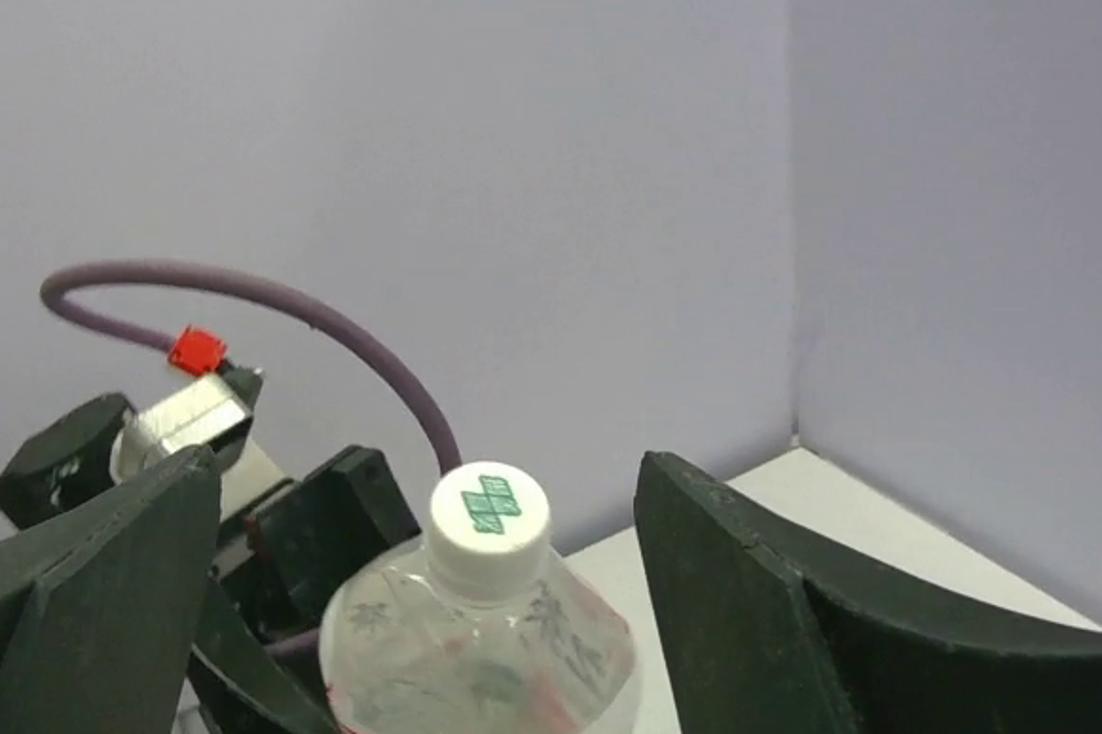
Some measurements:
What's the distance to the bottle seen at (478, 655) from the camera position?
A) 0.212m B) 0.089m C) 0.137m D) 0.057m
A

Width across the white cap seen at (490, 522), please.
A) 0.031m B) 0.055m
A

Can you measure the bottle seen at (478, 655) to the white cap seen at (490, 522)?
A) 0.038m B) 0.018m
A

